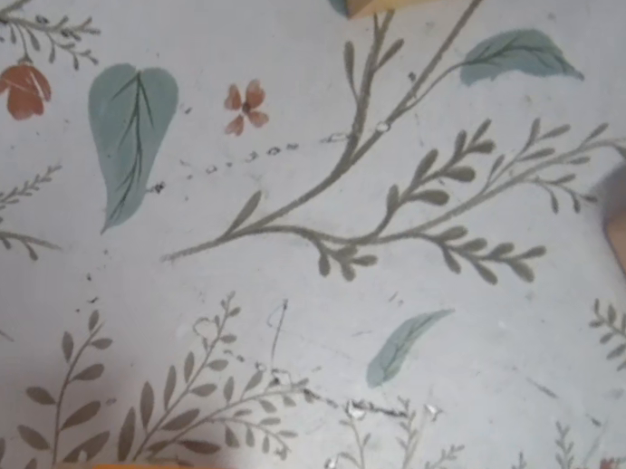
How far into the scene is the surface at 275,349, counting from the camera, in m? 0.148 m
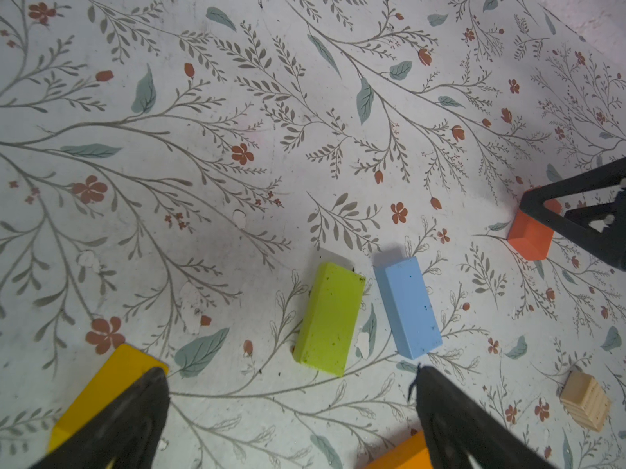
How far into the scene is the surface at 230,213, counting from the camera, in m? 0.169 m
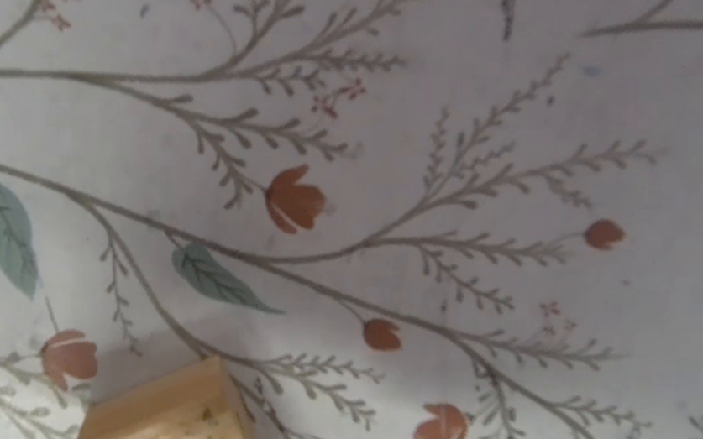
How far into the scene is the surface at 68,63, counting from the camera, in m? 0.089 m
